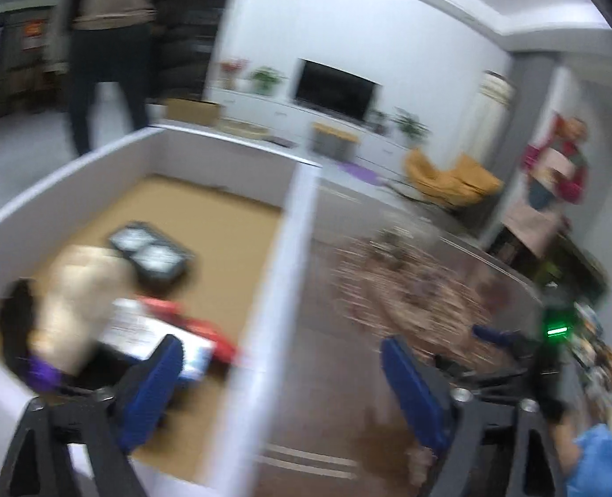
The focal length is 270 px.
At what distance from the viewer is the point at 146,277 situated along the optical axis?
22.4cm

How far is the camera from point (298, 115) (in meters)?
2.557

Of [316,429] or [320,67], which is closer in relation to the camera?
[316,429]

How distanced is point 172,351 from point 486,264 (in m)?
0.796

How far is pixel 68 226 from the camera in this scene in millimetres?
227

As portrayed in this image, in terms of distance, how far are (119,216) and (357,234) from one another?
408 millimetres

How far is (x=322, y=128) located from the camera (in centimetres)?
240.3

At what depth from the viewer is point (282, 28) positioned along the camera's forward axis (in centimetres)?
218.8

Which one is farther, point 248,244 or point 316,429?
point 248,244

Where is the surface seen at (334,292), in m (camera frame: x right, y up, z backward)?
(0.039, -0.059, -0.363)

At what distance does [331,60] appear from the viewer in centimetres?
233.7

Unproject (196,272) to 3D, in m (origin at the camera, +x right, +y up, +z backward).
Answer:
(-0.122, -0.027, -0.285)

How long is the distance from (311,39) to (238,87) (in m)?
0.981

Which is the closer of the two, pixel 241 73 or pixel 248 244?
pixel 248 244

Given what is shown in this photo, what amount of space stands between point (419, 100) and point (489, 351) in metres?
2.826

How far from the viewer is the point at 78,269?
0.136 m

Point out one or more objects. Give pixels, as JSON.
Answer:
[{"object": "white-walled box", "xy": [301, 231]}]

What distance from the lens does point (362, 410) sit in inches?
9.19
